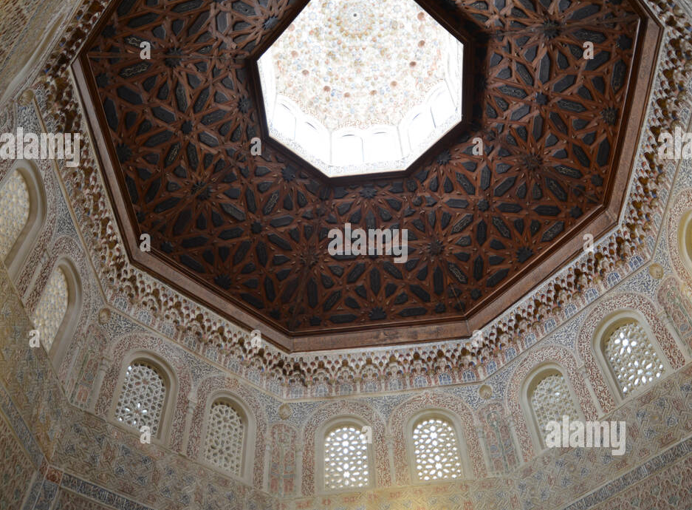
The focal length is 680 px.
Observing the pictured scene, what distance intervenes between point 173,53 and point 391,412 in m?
5.69

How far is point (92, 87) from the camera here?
833 centimetres

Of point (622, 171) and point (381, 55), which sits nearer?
point (622, 171)

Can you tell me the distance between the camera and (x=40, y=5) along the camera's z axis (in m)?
5.44

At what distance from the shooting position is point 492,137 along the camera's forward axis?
9.92 meters

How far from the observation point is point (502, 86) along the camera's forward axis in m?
9.45

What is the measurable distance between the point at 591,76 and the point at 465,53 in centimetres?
167

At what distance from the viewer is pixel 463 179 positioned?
1037 cm

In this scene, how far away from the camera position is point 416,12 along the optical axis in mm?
11334

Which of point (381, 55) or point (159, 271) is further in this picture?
point (381, 55)

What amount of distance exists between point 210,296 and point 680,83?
6.79 metres

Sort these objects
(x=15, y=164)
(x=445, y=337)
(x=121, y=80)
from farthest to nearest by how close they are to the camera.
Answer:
(x=445, y=337) → (x=121, y=80) → (x=15, y=164)

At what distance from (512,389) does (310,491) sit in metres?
3.13

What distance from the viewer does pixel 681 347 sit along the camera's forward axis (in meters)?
7.83

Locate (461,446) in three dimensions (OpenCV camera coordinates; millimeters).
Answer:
(1595, 2634, 9222)

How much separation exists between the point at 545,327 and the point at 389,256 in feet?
8.89

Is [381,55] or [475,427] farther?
[381,55]

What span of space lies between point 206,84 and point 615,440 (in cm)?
687

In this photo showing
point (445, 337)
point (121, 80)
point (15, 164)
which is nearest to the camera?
point (15, 164)

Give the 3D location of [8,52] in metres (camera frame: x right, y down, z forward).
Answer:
(-2.59, -1.56, 5.38)

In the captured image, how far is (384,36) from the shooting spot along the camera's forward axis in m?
11.7

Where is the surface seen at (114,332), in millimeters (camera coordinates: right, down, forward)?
(-2896, 982, 8609)

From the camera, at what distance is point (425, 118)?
1111 centimetres
